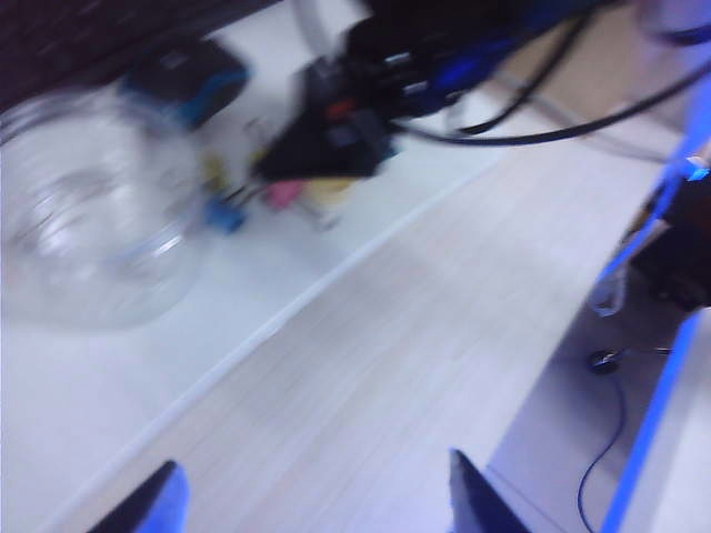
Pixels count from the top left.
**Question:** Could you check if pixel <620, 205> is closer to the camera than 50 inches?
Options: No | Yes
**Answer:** Yes

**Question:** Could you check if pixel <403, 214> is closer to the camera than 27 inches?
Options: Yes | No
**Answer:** Yes

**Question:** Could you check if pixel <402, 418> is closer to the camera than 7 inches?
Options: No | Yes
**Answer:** No

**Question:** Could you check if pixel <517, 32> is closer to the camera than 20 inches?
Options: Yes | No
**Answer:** Yes

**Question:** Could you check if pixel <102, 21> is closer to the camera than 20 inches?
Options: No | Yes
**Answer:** Yes

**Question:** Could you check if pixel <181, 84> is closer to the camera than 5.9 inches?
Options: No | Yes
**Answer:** No

